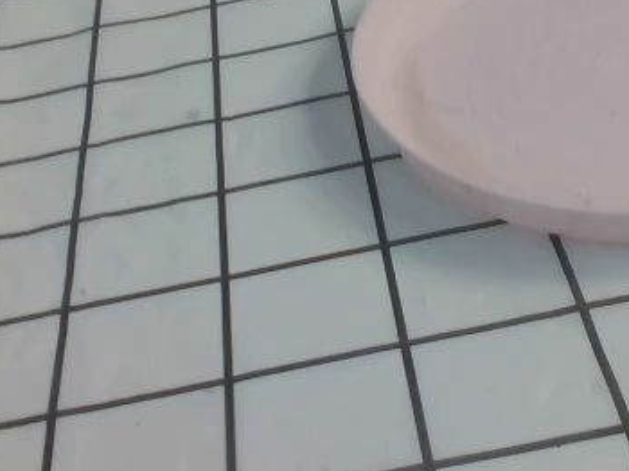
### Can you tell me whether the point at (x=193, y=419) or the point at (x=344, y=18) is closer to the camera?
That would be the point at (x=193, y=419).

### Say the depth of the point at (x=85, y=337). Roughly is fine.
That's 320 mm.

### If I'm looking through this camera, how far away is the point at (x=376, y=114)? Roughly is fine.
333 mm from the camera.

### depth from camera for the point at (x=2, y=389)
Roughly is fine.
Depth: 312 mm.

